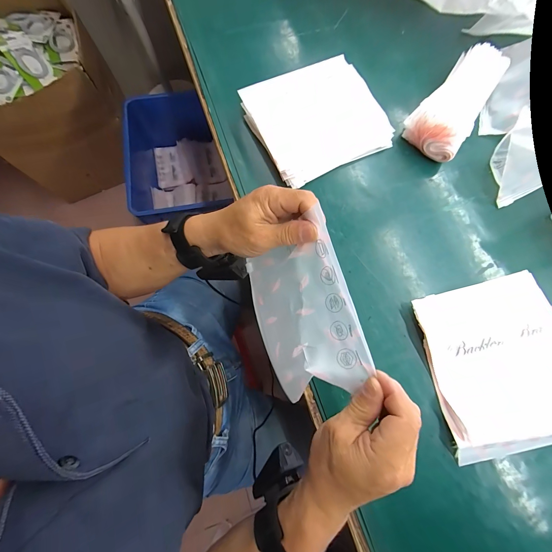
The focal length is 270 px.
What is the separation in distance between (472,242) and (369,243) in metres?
0.16

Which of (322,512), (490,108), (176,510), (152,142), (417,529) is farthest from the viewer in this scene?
(152,142)

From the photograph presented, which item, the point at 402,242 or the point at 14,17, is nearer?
the point at 402,242

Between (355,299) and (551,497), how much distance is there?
1.075 ft

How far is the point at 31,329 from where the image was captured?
202 millimetres

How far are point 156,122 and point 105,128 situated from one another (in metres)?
0.21

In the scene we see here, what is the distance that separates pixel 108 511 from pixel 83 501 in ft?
0.09

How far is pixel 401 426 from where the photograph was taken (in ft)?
0.69

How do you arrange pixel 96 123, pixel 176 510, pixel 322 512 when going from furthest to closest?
pixel 96 123, pixel 176 510, pixel 322 512

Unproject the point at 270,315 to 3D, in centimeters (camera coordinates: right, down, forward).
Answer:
(-0.6, 4.3, 30.0)

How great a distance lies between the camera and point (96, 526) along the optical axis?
17.8 centimetres

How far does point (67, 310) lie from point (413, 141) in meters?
0.51

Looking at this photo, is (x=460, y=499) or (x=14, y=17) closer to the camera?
(x=460, y=499)

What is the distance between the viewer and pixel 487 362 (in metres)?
0.36

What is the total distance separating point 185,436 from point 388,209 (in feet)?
1.34

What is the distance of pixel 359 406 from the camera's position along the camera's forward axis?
24.2 cm

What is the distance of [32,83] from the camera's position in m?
0.92

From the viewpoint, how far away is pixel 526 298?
380 mm

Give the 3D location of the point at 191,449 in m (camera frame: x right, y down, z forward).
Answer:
(-0.099, 0.202, 0.319)

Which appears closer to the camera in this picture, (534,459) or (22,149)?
(534,459)

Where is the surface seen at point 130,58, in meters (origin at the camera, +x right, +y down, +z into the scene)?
(-0.665, -0.994, 1.253)

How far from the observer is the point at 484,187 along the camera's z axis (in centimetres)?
43.7

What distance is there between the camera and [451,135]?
0.40 meters
